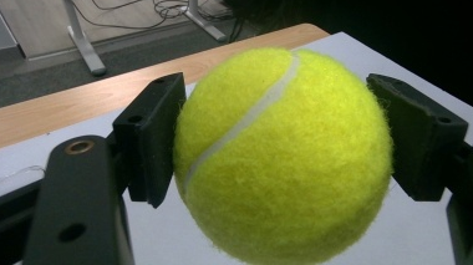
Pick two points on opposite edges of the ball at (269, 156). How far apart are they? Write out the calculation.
True size ≈ 6.8 cm
Opposite edges: (174, 156), (391, 156)
Apparent size = 391 - 174 = 217 px
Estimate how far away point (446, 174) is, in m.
0.080
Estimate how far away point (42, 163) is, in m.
0.288
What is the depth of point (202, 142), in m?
0.078
